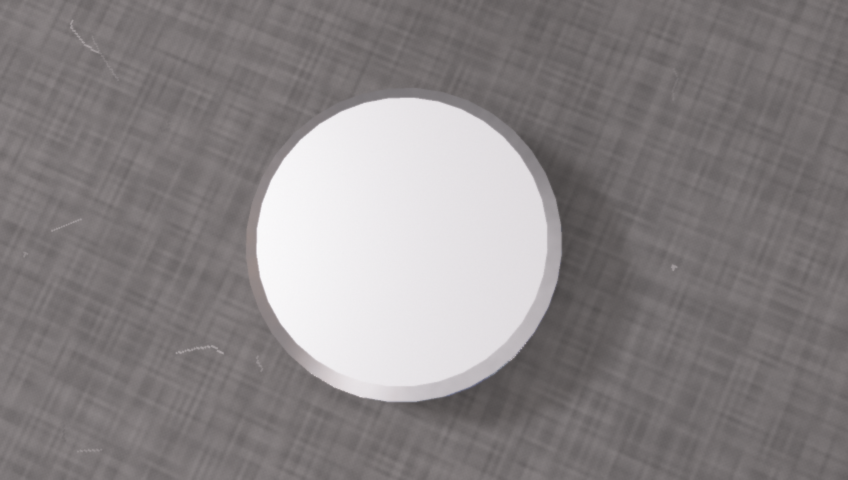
From where this photo was taken, how far away is the can at pixel (403,245), in mm? Number only. 259
What's the distance to pixel (506,233) from the camera position, in mm? Number only. 258
Estimate the true distance between pixel (470,186) and the can at pixel (403,245). In mm, please. Number only. 24
Give the depth of pixel (546,254) relative to the camera. In mm, please. Number only. 256
Do you think pixel (470,186) or pixel (243,120) is closer to the camera? pixel (470,186)
